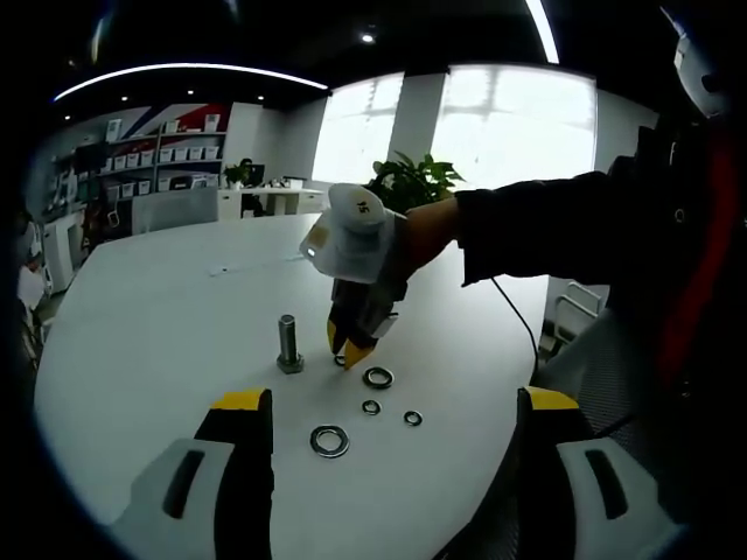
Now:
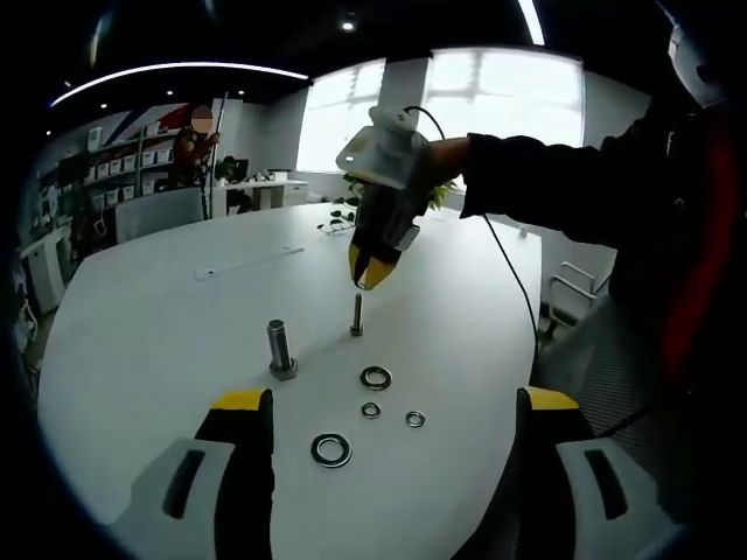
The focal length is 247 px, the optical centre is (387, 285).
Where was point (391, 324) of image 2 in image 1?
[396, 330]
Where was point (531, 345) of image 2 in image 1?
[531, 361]
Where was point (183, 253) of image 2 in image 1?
[198, 250]
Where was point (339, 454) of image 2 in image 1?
[337, 444]
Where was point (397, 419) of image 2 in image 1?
[396, 417]
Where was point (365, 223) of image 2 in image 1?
moved
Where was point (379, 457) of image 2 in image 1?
[376, 452]
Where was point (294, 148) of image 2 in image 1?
[311, 157]
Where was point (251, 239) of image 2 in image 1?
[265, 242]
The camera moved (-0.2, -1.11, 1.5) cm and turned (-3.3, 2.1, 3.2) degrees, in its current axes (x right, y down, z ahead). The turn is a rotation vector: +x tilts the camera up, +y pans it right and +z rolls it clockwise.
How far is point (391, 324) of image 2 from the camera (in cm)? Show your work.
Match in image 1: (396, 330)
Lens distortion: small
With the camera's turn undone = (396, 330) rotated by (3.3, -2.1, -3.2) degrees = (389, 315)
Shift in y = 315 - 324 = -9 px, too small to triangulate
Depth: about 36.8 cm
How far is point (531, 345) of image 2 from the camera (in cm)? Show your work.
Match in image 1: (531, 361)
Lens distortion: too large to triangulate
Depth: about 35.6 cm
